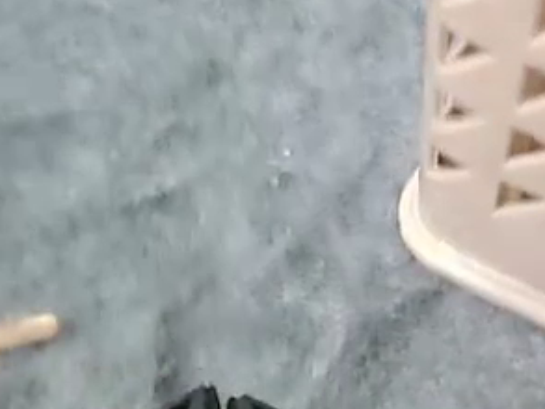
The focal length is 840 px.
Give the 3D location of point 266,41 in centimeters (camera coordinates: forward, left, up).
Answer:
(23.0, 0.2, 4.4)

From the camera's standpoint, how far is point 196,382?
0.586 ft

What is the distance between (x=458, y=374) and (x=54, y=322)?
9.0 cm

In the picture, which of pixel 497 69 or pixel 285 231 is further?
pixel 285 231

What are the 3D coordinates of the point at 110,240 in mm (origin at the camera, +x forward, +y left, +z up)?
(200, 39, -9)

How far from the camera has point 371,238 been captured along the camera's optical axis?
0.635 feet

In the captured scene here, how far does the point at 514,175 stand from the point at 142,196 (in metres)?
0.090

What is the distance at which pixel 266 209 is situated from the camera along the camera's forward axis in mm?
200

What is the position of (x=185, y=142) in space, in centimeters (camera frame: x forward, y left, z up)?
(21.3, 2.2, 1.6)

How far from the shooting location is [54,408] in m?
0.179

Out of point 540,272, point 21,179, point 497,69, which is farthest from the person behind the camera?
point 21,179

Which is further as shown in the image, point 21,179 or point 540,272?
point 21,179

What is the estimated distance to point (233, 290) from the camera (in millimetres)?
189

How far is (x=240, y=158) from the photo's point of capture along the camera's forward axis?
0.209m

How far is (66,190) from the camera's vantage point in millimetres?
209

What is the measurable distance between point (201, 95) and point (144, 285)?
0.184 feet

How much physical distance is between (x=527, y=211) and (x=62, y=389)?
0.340 ft

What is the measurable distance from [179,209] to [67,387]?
49mm

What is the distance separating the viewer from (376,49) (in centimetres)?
22.5

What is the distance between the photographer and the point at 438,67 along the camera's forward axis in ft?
0.495

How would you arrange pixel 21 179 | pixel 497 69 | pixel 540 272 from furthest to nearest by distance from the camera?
1. pixel 21 179
2. pixel 540 272
3. pixel 497 69

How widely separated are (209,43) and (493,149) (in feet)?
0.329

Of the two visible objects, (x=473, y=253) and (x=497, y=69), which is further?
(x=473, y=253)
